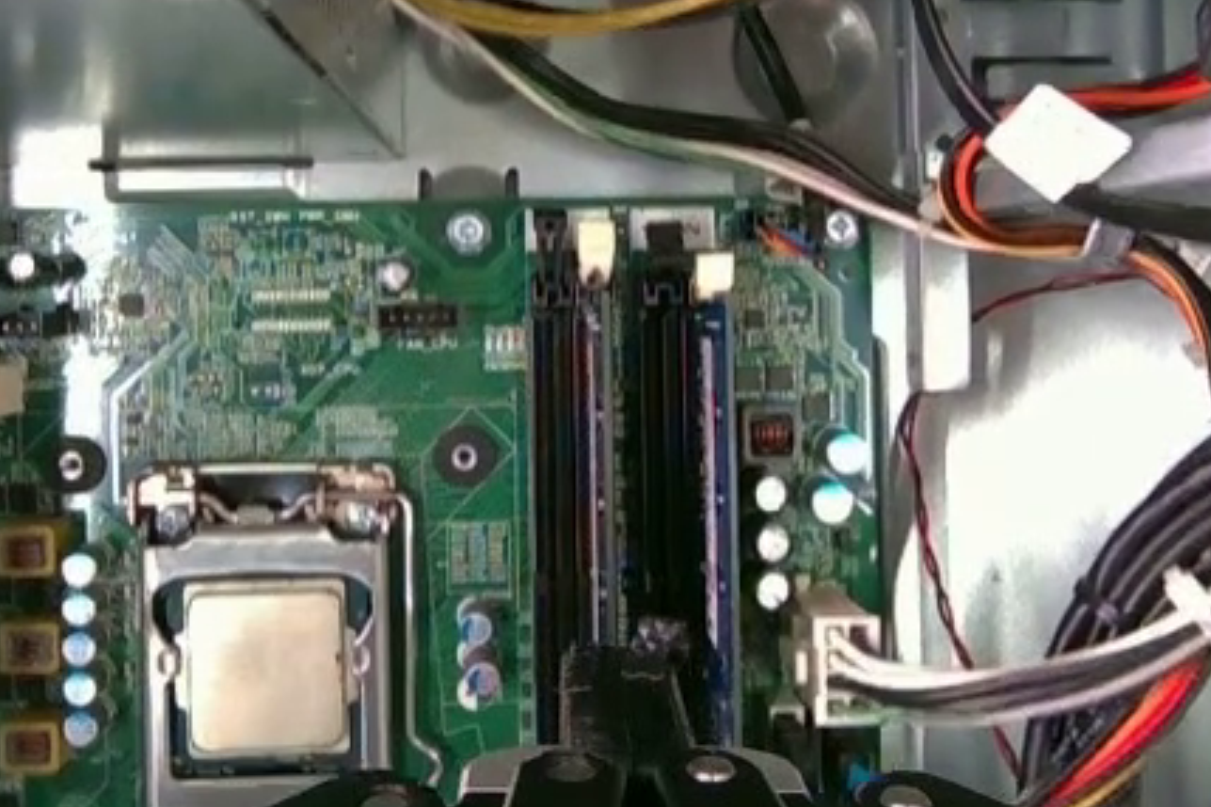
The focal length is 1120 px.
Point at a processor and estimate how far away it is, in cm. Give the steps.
Position in the image: (275, 667)
Opposite edges: (261, 582), (261, 757)
Apparent size = 757 − 582 = 175 px
True size ≈ 3.3 cm
Distance = focal length × true size ÷ apparent size = 1120 × 3.3 ÷ 175 = 21.1 cm
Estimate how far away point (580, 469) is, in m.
0.211
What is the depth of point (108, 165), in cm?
21.9
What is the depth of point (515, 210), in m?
0.217
